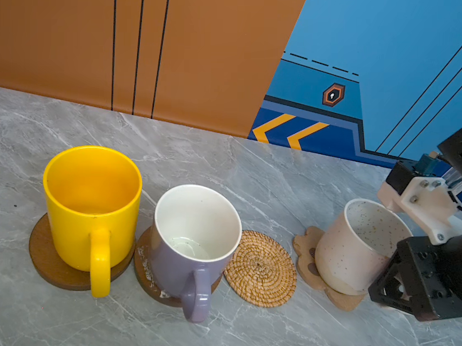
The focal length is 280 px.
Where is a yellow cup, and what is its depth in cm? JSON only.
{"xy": [92, 177], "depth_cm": 28.8}
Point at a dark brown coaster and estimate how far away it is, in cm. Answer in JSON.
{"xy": [56, 271], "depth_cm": 28.6}
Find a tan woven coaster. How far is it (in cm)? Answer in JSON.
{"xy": [258, 273], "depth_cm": 36.8}
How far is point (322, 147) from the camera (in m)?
0.644
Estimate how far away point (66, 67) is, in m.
0.462
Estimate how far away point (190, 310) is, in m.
0.248
